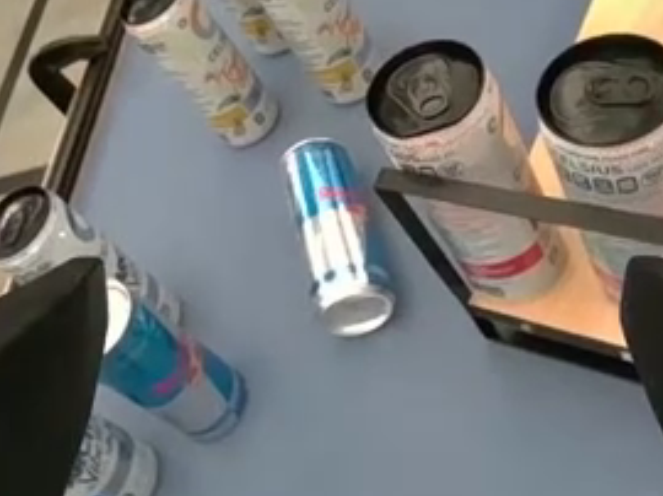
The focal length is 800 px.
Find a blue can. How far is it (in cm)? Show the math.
Pixel: (163, 369)
Edge pixels: (135, 403), (186, 334)
Size in the image = √((186 − 135)² + (403 − 334)²) = 86 px
True size ≈ 4.8 cm
Depth = focal length × true size ÷ size in the image = 800 × 4.8 ÷ 86 = 44.7 cm
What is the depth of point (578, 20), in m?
0.58
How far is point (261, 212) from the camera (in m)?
0.61
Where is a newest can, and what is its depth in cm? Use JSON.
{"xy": [615, 101], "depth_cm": 29.9}
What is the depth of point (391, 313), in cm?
51.3
